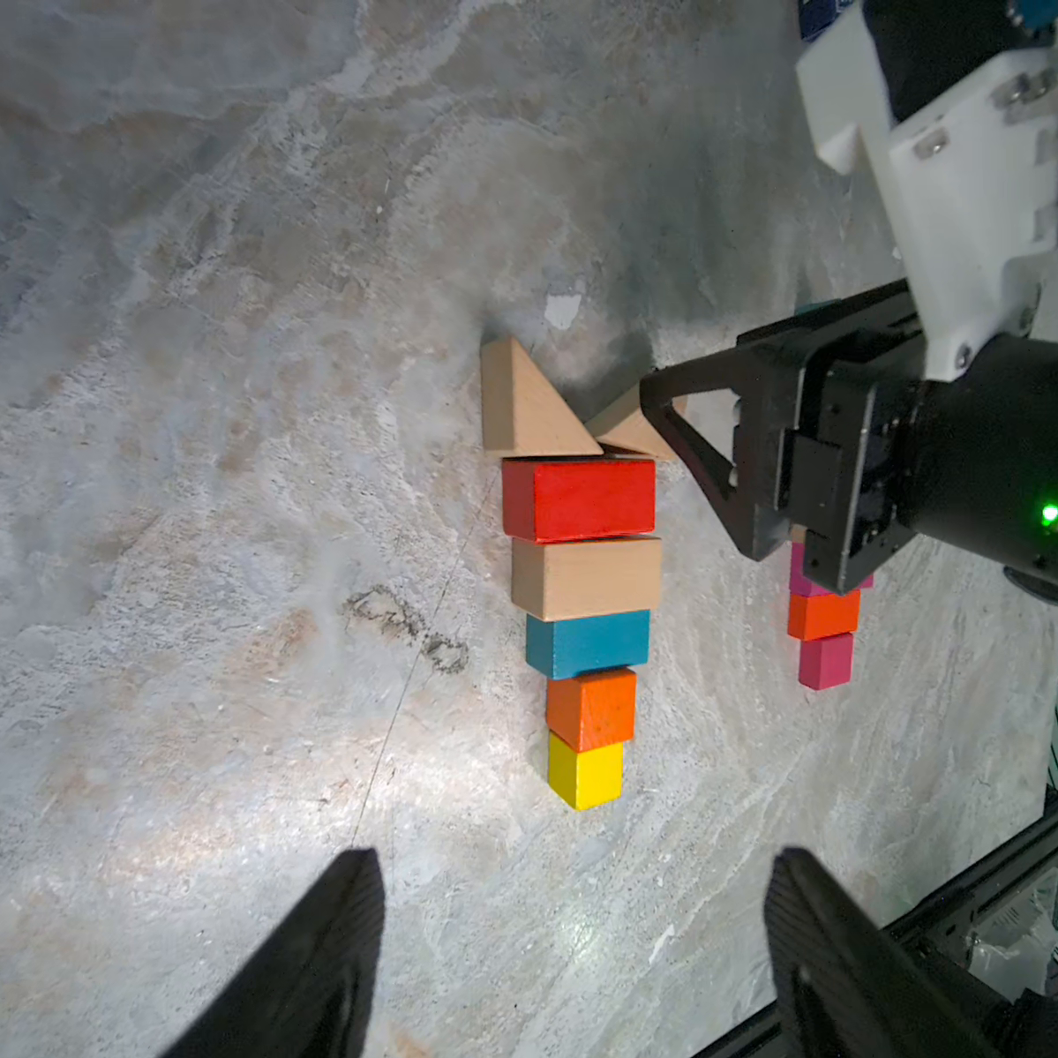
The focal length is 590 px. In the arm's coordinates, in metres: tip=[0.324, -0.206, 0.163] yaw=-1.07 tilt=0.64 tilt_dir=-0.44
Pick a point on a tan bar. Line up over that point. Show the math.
Tan bar: pixel (587, 580)
Spot straight below the gripper: (362, 641)
Gap right in the image ≈ 0.084 m
Gap up in the image ≈ 0.018 m
Image right, in the arm's axes = (cos(yaw), sin(yaw)) = (cos(-1.07), sin(-1.07)) = (0.480, -0.877)
Image up, in the arm's axes = (-sin(yaw), cos(yaw)) = (0.877, 0.480)
Move = gap right × image right + gap up × image up = 0.084 × (0.480, -0.877) + 0.018 × (0.877, 0.480) = (0.056, -0.065) m
Goal = tip + move = (0.324, -0.206) + (0.056, -0.065) = (0.380, -0.271) m
Length of the move = √(0.056² + (-0.065)²) = 0.086 m
Lined up to begin with (within 0.02 m)? 0.086 ≥ 0.02, so no
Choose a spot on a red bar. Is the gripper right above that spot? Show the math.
Red bar: pixel (578, 500)
Spot straight below the gripper: (362, 641)
Gap right in the image ≈ 0.079 m
Gap up in the image ≈ 0.049 m
Image right, in the arm's axes = (cos(yaw), sin(yaw)) = (cos(-1.07), sin(-1.07)) = (0.480, -0.877)
Image up, in the arm's axes = (-sin(yaw), cos(yaw)) = (0.877, 0.480)
Move = gap right × image right + gap up × image up = 0.079 × (0.480, -0.877) + 0.049 × (0.877, 0.480) = (0.081, -0.046) m
Goal = tip + move = (0.324, -0.206) + (0.081, -0.046) = (0.405, -0.252) m
Length of the move = √(0.081² + (-0.046)²) = 0.093 m
Lined up (within 0.02 m)? 0.093 ≥ 0.02, so no
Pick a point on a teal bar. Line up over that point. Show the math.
Teal bar: pixel (587, 641)
Spot straight below the gripper: (362, 641)
Gap right in the image ≈ 0.087 m
Gap up in the image ≈ -0.008 m
Image right, in the arm's axes = (cos(yaw), sin(yaw)) = (cos(-1.07), sin(-1.07)) = (0.480, -0.877)
Image up, in the arm's axes = (-sin(yaw), cos(yaw)) = (0.877, 0.480)
Move = gap right × image right + gap up × image up = 0.087 × (0.480, -0.877) + (-0.008) × (0.877, 0.480) = (0.035, -0.080) m
Goal = tip + move = (0.324, -0.206) + (0.035, -0.080) = (0.359, -0.286) m
Length of the move = √(0.035² + (-0.080)²) = 0.087 m
Lined up to begin with (within 0.02 m)? 0.087 ≥ 0.02, so no
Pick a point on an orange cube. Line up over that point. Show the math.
Orange cube: pixel (591, 708)
Spot straight below the gripper: (362, 641)
Gap right in the image ≈ 0.087 m
Gap up in the image ≈ -0.034 m
Image right, in the arm's axes = (cos(yaw), sin(yaw)) = (cos(-1.07), sin(-1.07)) = (0.480, -0.877)
Image up, in the arm's axes = (-sin(yaw), cos(yaw)) = (0.877, 0.480)
Move = gap right × image right + gap up × image up = 0.087 × (0.480, -0.877) + (-0.034) × (0.877, 0.480) = (0.012, -0.093) m
Goal = tip + move = (0.324, -0.206) + (0.012, -0.093) = (0.336, -0.299) m
Length of the move = √(0.012² + (-0.093)²) = 0.094 m
Lined up to begin with (within 0.02 m)? 0.094 ≥ 0.02, so no
